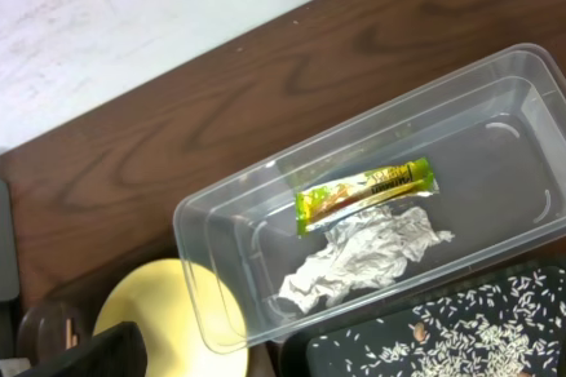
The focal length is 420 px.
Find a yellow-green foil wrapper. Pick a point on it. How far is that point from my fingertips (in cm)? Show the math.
Where the fingertips would meet: pixel (345, 361), depth ≈ 9.5 cm
Yellow-green foil wrapper: pixel (337, 198), depth ≈ 39.4 cm
Forward = object depth − fingertip depth = 39.4 − 9.5 = 29.9 cm
Right of the fingertips ≈ -0.8 cm
Down from the fingertips ≈ -4.3 cm
Total distance = √(forward² + right² + down²) = √(29.9² + (-0.8)² + (-4.3)²) = 30.2 cm
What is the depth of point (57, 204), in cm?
52.5
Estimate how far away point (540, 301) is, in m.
0.357
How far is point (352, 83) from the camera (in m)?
0.445
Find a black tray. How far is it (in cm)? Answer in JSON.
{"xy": [357, 323], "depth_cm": 39.5}
